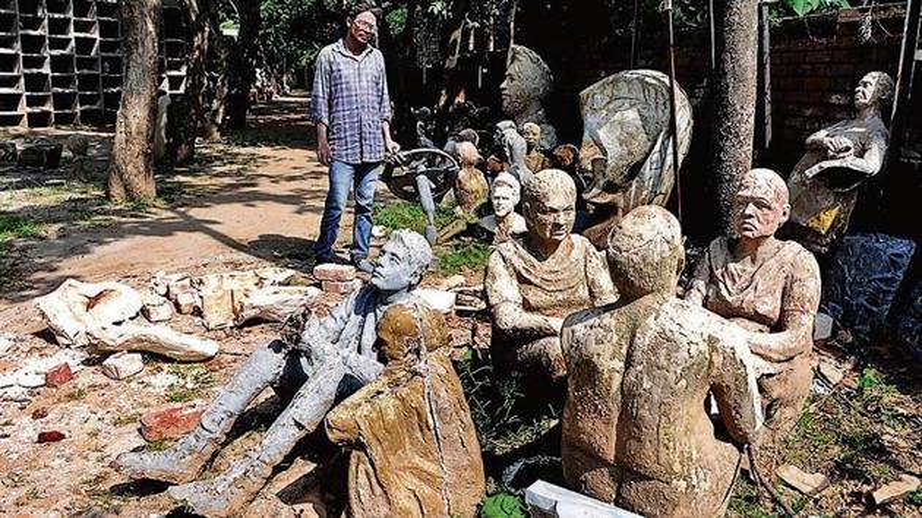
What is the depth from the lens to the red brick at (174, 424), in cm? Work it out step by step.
Edge pixels: (139, 430), (200, 416)
Actual size parallel to the image plane ≈ 30.1 cm
Apparent size = √((200 - 139)² + (430 - 416)²) = 63 px
Focal length ≈ 820 px
Depth = focal length × actual size / apparent size = 820 × 30.1 / 63 = 391.8 cm
